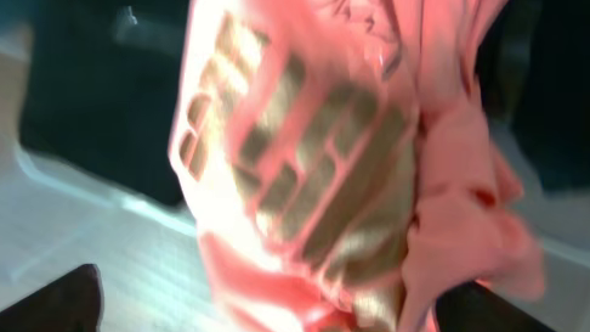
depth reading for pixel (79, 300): 8.2 centimeters
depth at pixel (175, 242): 24.1 centimeters
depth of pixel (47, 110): 19.2 centimeters
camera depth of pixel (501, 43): 18.4 centimeters
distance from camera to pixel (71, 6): 18.4 centimeters
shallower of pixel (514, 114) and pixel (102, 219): pixel (514, 114)
